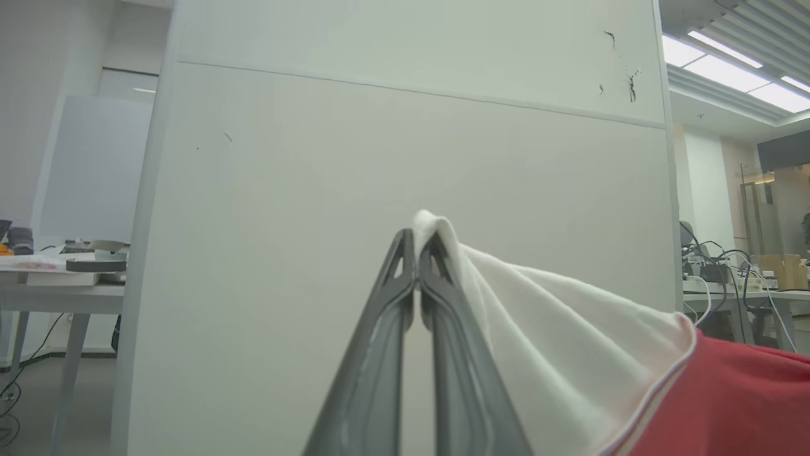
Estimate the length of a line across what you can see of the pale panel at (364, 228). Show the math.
Physical size ≈ 111.7 cm
Opposite edges: (135, 228), (675, 228)
Size in the image = 675 - 135 = 540 px
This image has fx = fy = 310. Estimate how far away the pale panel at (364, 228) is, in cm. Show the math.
Depth = focal length × physical size / size in the image = 310 × 111.7 / 540 = 64.1 cm
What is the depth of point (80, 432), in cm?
109.6
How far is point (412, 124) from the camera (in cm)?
61.4
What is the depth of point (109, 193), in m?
0.725
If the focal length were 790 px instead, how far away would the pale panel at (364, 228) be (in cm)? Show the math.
Depth = focal length × physical size / size in the image = 790 × 111.7 / 540 = 163.4 cm
